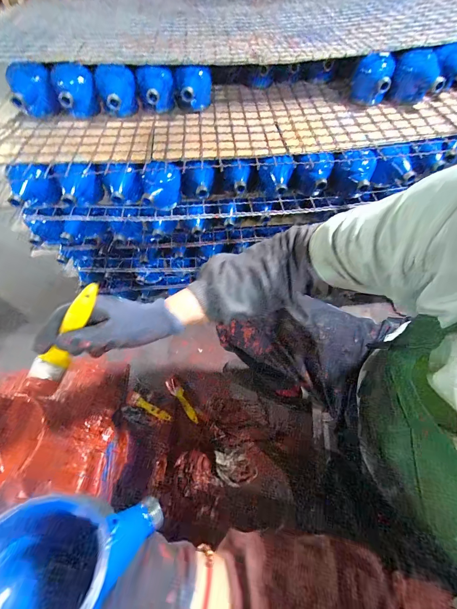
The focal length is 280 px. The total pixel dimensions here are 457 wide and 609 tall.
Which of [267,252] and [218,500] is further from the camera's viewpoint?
[218,500]

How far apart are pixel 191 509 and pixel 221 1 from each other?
4.262 ft

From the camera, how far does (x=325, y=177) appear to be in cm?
60.7

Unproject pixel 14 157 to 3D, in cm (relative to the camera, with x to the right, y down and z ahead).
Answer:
(-41.2, -28.3, 53.2)

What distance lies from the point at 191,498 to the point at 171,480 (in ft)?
0.206

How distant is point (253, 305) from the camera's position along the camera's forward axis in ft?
1.278

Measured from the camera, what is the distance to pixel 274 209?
2.139ft

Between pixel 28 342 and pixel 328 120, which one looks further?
pixel 28 342

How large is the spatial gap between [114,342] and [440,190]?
0.350 m

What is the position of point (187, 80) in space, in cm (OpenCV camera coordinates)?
(-9.1, -49.0, 60.6)

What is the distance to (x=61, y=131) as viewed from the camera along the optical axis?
0.590 meters

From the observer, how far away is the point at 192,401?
0.813m

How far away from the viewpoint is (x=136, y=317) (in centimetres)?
33.7

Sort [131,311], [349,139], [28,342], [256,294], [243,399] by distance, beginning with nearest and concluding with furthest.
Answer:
[131,311] → [256,294] → [349,139] → [243,399] → [28,342]

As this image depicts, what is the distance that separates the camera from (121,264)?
76.1cm

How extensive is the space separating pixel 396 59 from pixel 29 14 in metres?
0.823

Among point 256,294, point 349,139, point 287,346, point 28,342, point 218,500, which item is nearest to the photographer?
point 256,294

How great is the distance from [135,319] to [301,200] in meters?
0.510

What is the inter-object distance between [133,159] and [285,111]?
392 millimetres

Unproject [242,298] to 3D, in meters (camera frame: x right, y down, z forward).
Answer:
(0.019, -0.008, 0.383)

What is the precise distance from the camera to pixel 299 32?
0.687m

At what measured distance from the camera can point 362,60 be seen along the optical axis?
0.641 meters

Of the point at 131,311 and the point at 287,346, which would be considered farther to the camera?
the point at 287,346
